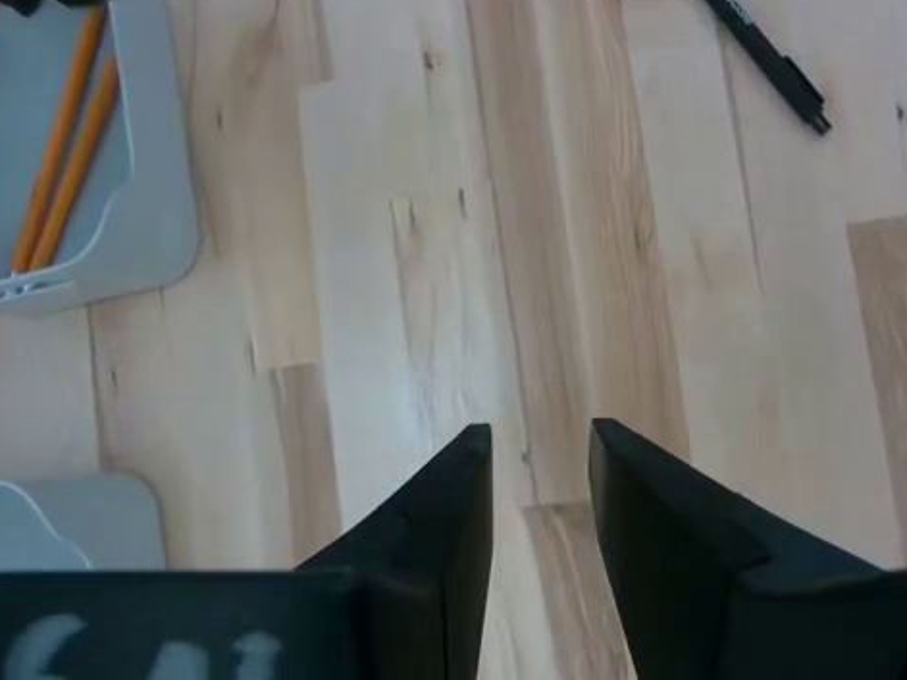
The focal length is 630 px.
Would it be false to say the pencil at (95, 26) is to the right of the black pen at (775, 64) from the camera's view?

yes

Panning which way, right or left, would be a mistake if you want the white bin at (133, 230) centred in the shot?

right

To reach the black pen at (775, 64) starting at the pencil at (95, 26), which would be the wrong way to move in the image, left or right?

left

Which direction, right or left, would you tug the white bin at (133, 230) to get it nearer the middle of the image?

right

